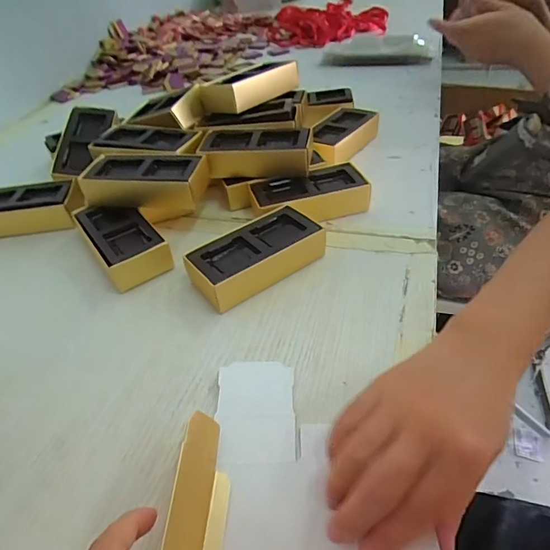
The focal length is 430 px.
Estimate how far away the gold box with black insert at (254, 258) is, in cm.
37.8
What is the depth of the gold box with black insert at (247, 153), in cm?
44.2
